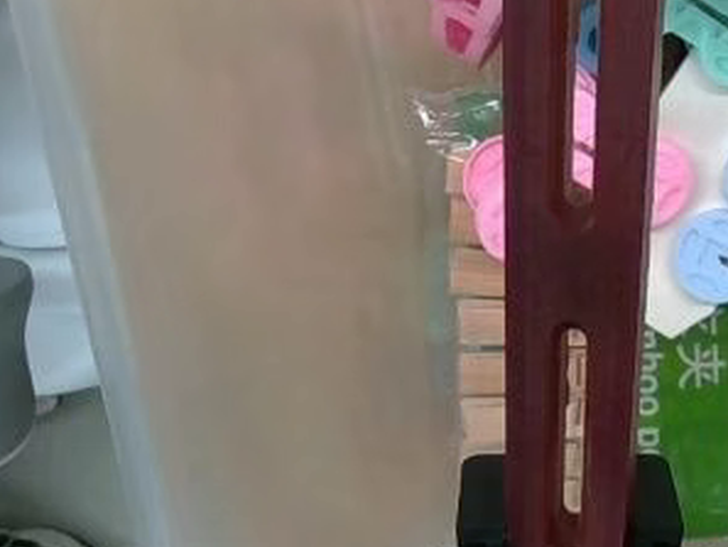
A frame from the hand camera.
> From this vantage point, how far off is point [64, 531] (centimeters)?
In this image, the depth of point [64, 531] is roughly 124.0cm.
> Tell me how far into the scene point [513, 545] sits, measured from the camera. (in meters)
The distance from the camera to point [513, 545] is 0.152m.
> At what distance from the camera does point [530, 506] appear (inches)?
The z-distance from the camera to point [530, 506] is 5.9in.
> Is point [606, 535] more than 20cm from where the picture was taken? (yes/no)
No
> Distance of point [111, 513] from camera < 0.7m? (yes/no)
No
